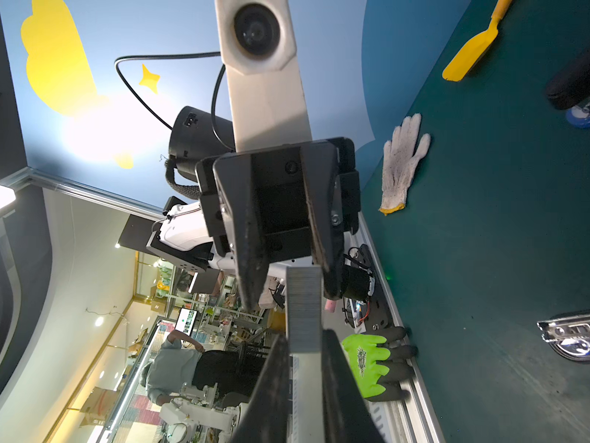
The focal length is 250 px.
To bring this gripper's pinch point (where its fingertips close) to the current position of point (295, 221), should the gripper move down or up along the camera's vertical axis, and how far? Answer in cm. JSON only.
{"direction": "up", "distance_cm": 4.4}

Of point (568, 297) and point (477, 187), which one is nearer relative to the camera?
point (568, 297)

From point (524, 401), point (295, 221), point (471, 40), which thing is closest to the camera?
point (295, 221)

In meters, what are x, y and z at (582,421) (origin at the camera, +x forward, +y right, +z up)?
(0.212, 0.238, -0.154)

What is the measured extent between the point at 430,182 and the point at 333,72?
34.5 cm

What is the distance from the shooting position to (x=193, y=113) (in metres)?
0.209

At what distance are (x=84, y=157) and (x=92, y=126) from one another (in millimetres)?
112

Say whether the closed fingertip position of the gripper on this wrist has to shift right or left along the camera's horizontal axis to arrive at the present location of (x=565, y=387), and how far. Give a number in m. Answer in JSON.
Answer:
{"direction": "right", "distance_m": 0.239}

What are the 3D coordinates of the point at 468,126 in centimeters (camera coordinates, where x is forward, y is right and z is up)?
(39.7, 28.9, 14.8)

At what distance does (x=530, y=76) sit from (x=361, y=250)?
0.408 metres

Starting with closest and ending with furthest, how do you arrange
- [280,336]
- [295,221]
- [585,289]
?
1. [280,336]
2. [295,221]
3. [585,289]

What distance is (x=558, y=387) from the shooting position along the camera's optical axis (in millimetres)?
230

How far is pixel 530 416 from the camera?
24.4 centimetres

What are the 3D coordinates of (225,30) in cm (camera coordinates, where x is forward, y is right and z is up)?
(11.6, -3.4, 8.8)

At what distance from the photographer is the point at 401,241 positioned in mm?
490

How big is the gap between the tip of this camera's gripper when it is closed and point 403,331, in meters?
0.377

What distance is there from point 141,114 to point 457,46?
76.3 cm

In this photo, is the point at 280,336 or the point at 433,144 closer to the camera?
the point at 280,336

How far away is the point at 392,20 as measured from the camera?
1.714 ft

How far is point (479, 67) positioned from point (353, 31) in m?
0.277

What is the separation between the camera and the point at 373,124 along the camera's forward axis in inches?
25.90

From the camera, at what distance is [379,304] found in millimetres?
487

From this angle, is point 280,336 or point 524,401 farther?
point 524,401

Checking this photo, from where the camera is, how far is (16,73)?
600 millimetres

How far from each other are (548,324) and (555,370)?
51 millimetres

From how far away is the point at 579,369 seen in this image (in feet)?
0.718

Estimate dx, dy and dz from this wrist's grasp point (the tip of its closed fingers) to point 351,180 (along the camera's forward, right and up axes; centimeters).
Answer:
(6.2, 3.6, 6.9)
